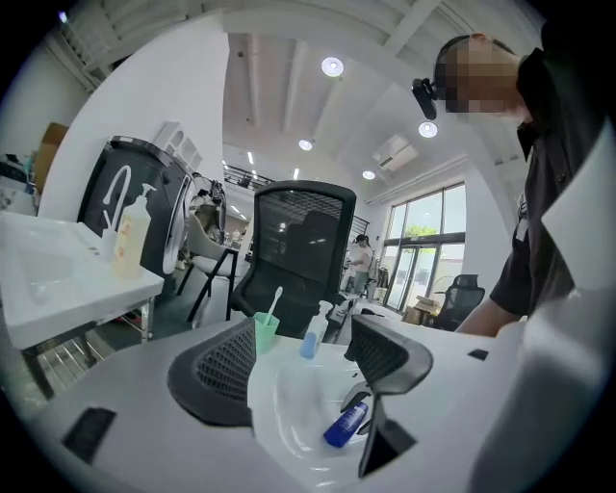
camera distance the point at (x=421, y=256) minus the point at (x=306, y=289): 335 cm
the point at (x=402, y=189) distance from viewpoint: 470 cm
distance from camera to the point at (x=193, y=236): 89 cm
